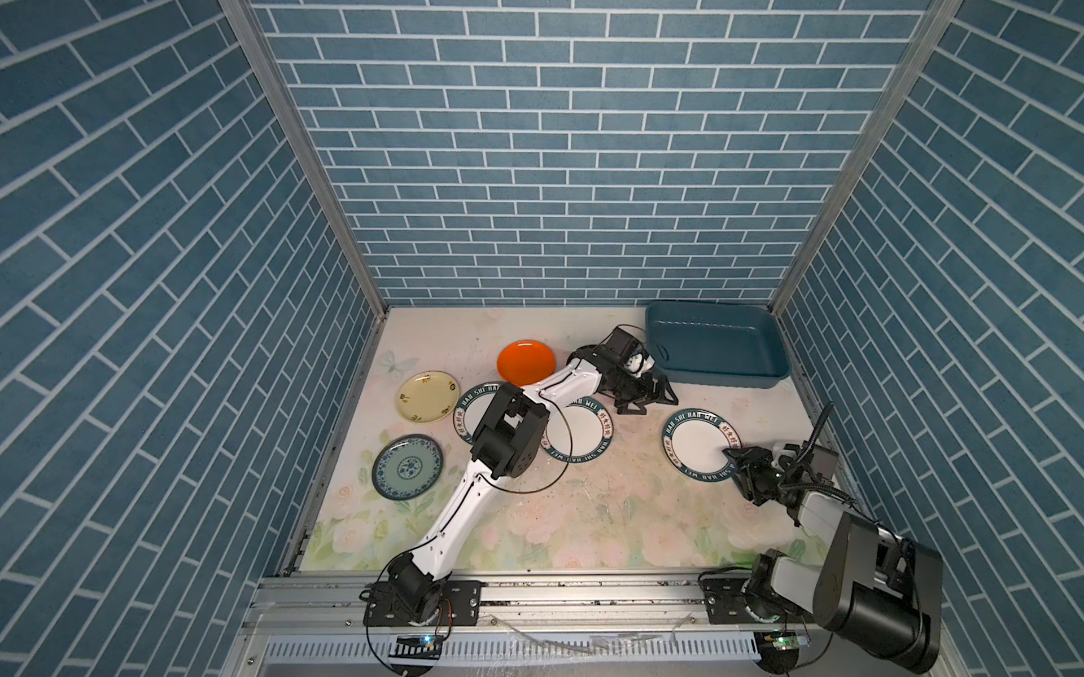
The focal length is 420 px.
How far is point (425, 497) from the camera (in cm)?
88.3
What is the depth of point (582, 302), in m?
1.28
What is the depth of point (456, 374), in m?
1.10
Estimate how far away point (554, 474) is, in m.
0.92
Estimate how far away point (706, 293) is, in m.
1.26
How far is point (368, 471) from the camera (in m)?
0.92
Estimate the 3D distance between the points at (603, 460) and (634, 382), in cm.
19.0
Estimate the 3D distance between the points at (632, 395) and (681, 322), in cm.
39.0
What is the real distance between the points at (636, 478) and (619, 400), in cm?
17.4
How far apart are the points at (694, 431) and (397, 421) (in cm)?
70.4
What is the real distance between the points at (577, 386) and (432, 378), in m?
0.50
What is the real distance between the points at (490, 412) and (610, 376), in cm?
26.2
